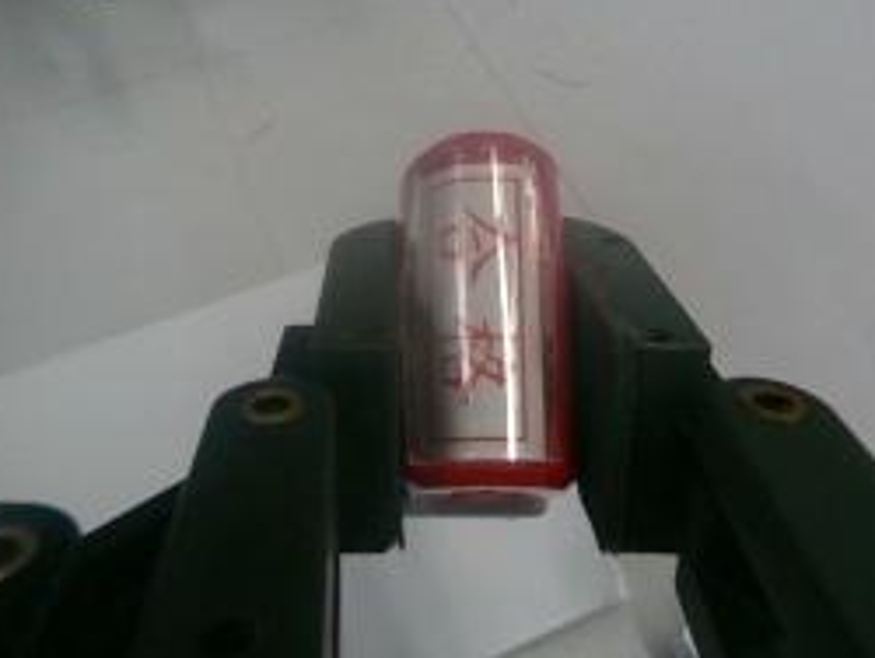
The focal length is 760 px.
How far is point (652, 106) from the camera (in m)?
0.25
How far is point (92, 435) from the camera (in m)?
0.19
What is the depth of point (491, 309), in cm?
8.8
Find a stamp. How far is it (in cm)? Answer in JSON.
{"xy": [484, 323], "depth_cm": 8.8}
